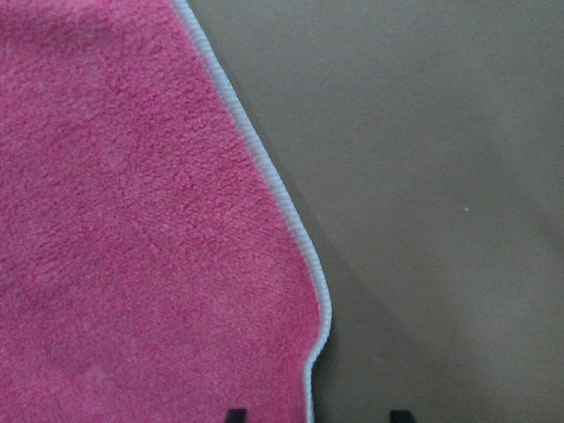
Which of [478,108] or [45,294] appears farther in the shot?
[45,294]

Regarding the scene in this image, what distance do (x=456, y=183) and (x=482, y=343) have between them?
65 millimetres

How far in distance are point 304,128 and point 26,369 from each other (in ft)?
0.55

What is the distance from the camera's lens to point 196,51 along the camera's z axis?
17.0 cm

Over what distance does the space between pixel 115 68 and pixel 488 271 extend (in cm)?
17.6

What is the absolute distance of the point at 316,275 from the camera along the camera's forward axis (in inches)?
6.59

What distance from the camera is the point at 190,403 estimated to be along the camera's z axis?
177 mm

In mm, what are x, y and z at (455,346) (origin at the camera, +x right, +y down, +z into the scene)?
(70, 55, 163)

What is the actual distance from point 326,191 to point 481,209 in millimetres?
61

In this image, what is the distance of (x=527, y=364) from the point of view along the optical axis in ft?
0.53

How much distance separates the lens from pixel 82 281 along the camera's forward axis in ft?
0.59

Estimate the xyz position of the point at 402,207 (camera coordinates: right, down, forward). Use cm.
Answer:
(4.8, -0.1, 16.3)

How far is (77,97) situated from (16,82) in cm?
3.0

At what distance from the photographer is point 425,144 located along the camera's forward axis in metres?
0.16

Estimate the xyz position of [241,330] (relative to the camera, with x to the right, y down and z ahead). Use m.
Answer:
(-0.018, 0.051, 0.173)

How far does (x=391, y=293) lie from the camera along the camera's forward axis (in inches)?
6.51

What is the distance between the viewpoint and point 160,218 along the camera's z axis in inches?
6.88

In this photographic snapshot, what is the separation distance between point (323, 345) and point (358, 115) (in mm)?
94

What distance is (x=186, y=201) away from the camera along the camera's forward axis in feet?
0.57

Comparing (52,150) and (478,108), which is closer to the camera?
(478,108)
